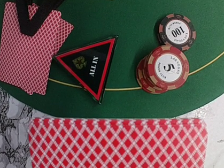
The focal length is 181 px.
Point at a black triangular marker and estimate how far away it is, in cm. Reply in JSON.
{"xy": [90, 63], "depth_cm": 16.9}
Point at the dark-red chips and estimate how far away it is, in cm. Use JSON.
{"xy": [166, 67], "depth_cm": 15.7}
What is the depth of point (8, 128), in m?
0.189
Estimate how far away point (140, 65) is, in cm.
17.2
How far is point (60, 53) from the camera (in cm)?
18.0
